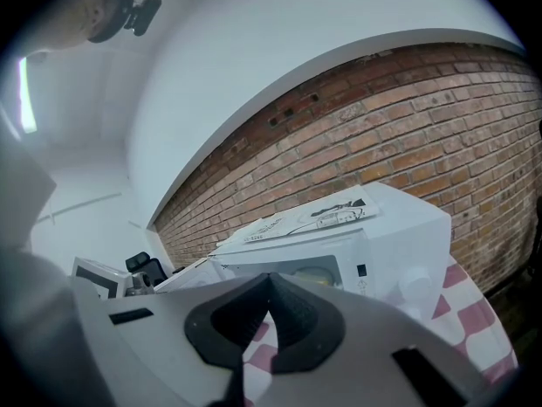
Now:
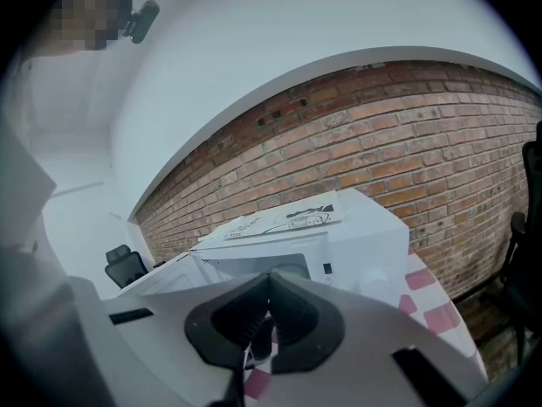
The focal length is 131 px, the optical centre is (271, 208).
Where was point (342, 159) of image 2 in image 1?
[361, 153]
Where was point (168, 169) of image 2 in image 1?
[184, 177]
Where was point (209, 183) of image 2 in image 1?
[225, 188]
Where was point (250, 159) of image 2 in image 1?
[265, 160]
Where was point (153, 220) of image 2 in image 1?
[171, 227]
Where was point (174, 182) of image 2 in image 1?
[190, 189]
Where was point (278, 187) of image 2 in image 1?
[296, 187]
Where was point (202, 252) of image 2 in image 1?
[221, 258]
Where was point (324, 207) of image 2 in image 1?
[353, 202]
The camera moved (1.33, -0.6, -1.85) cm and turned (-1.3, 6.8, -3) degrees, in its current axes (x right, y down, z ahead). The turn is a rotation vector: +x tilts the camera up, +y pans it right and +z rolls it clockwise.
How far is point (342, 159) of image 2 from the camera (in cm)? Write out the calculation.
Same point in image 1: (361, 153)
Lens distortion: too large to triangulate
Depth by eye ~ 44.3 cm
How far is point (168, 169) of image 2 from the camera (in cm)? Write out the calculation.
Same point in image 1: (184, 177)
Lens distortion: too large to triangulate
Depth by eye ~ 71.5 cm
